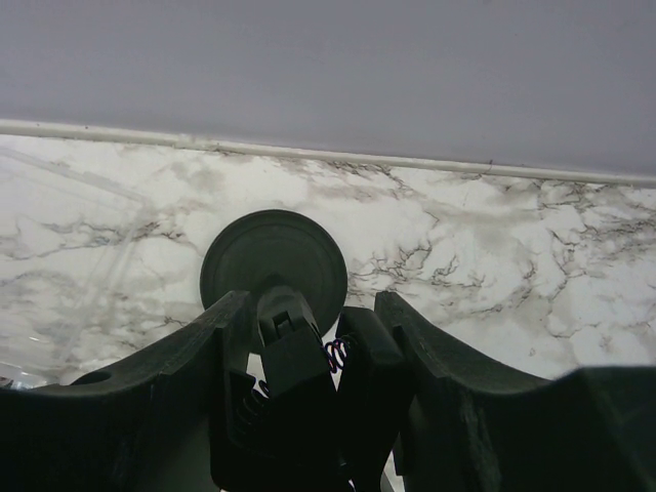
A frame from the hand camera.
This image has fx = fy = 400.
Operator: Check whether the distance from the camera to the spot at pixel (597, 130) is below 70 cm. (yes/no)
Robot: Yes.
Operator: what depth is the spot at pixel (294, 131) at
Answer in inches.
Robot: Approximately 13.4 in.
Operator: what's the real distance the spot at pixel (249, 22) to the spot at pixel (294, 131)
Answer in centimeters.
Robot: Approximately 12.0 cm.
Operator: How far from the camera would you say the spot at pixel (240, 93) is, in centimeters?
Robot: Approximately 29.1 cm.
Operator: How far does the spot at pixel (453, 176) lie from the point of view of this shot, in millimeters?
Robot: Approximately 380 mm.
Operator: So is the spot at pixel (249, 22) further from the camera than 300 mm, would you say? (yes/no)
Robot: No.
